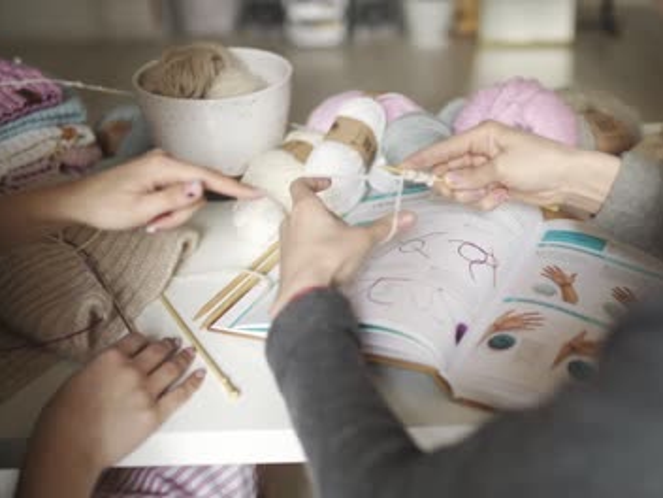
1. closer one? the white ceramic bowl / the spot at pixel 420,381
The spot at pixel 420,381
2. camera to the knitted garment at 80,285 distance pls
44.0in
3. From where this photo was taken, how far away is the open book?
44.8in
